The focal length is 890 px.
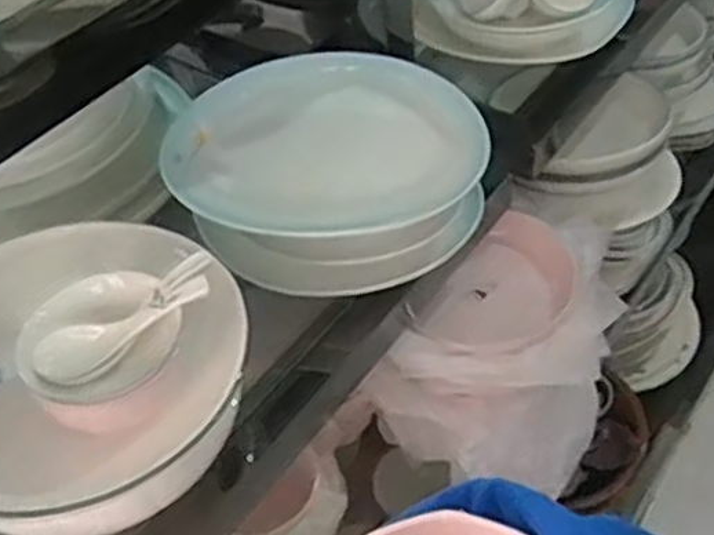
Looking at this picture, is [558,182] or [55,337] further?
[558,182]

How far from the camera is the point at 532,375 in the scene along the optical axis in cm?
92.3

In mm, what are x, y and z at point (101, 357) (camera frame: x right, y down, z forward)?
(-180, 64, 638)

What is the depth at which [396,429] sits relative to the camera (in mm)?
1016

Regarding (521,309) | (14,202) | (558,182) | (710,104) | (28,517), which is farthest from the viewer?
(710,104)

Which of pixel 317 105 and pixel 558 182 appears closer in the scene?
pixel 317 105

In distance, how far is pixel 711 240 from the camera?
2.130 m

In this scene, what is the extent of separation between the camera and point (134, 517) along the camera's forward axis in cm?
63.7

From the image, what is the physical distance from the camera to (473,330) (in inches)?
38.42

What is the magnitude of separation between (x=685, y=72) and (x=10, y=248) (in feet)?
3.629

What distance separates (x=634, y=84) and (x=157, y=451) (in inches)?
35.10

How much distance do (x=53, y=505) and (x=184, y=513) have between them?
0.125 metres

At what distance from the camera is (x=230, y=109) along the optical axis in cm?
89.8

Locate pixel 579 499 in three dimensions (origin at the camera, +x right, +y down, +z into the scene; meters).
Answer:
(0.372, 0.386, 1.485)

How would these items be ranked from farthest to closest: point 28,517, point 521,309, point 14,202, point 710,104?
point 710,104 → point 521,309 → point 14,202 → point 28,517

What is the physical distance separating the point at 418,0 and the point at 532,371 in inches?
18.10

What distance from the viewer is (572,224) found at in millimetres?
1043

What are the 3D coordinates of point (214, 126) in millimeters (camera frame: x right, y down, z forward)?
(-141, -141, 889)

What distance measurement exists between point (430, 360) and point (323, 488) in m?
0.183

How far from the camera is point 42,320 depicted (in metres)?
0.634

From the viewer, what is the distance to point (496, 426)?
95.0 cm

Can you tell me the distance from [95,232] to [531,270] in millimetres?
502

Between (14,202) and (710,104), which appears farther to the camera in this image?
(710,104)
